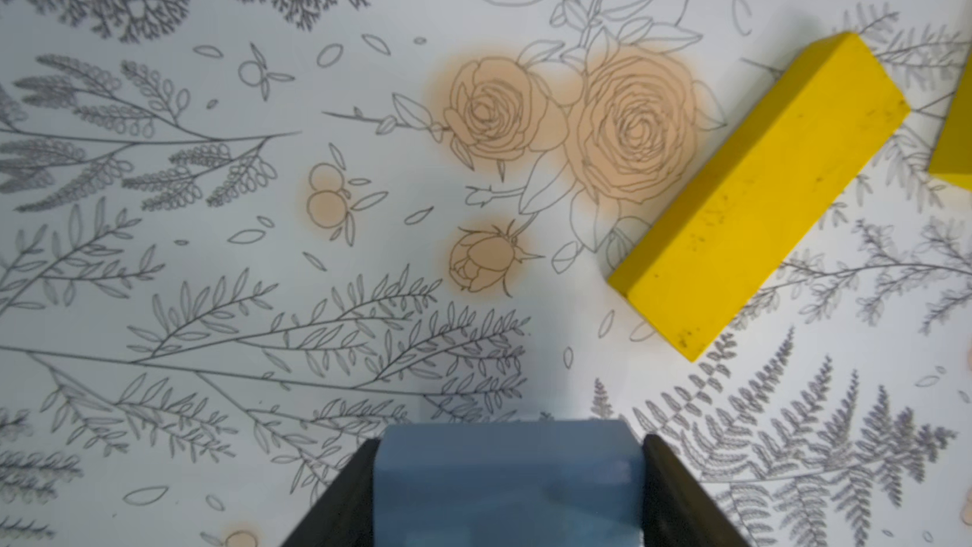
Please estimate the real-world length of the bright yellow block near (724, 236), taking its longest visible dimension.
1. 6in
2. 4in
2
